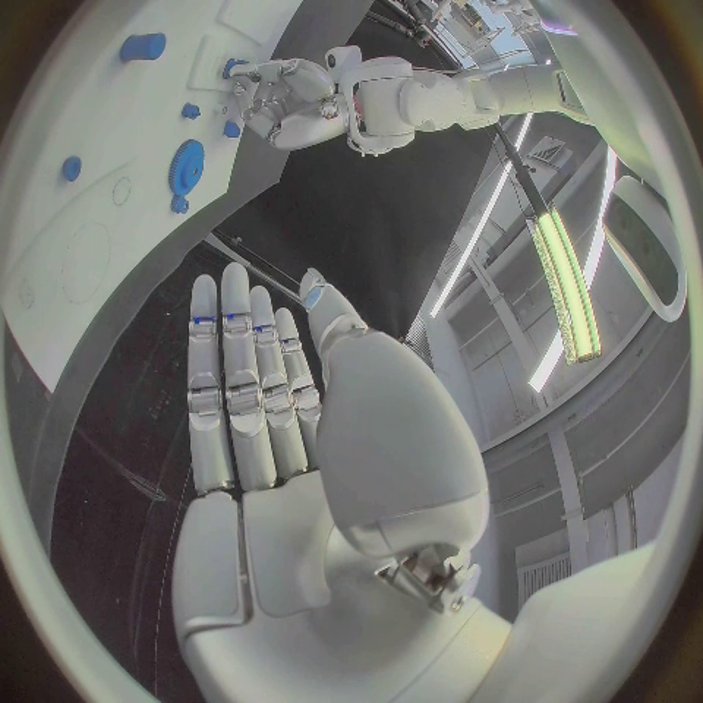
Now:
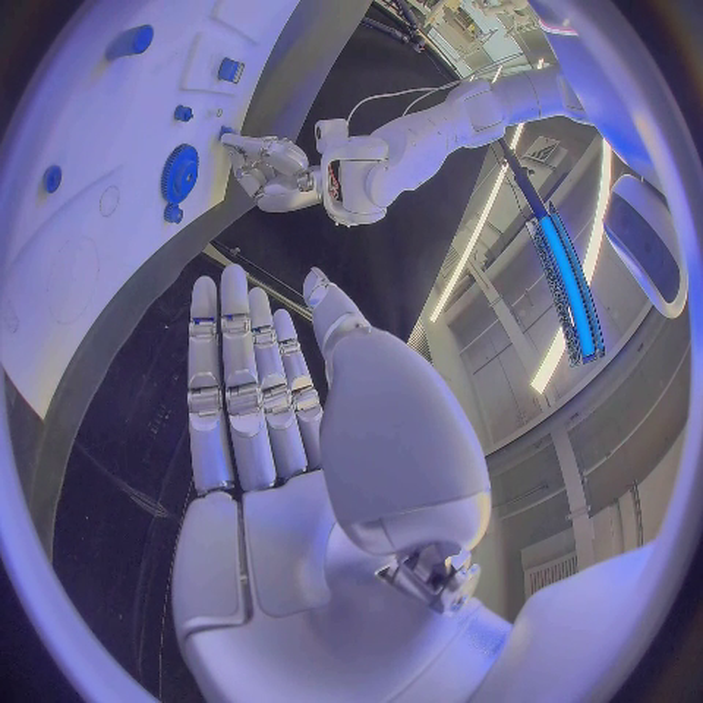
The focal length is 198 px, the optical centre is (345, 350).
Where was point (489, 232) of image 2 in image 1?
[492, 229]
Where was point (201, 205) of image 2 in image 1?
[206, 197]
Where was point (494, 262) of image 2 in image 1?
[496, 260]
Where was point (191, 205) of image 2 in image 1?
[196, 197]
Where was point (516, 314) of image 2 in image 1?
[516, 312]
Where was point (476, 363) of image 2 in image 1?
[475, 360]
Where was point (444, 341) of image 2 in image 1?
[444, 337]
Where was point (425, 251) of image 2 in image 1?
[426, 246]
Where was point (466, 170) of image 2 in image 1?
[469, 167]
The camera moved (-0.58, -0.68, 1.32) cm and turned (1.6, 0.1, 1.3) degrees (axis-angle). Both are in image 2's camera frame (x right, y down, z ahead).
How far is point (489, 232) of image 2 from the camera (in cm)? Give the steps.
Same point in image 1: (492, 229)
Lens distortion: too large to triangulate
Depth by eye ≈ 267.0 cm
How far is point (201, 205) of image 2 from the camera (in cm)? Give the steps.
Same point in image 1: (206, 197)
Lens distortion: too large to triangulate
Depth by eye ≈ 22.9 cm
